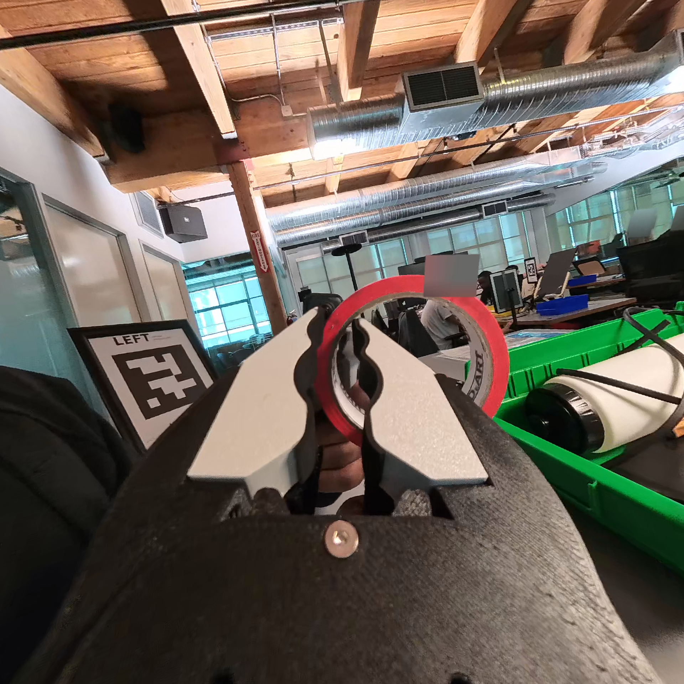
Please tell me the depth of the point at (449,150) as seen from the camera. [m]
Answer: 4.02 m
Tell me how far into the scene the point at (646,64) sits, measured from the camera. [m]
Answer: 2.67 m
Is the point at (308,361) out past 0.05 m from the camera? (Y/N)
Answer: Y
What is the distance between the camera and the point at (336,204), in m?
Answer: 4.54 m
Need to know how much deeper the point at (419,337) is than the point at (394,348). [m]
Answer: 2.28 m
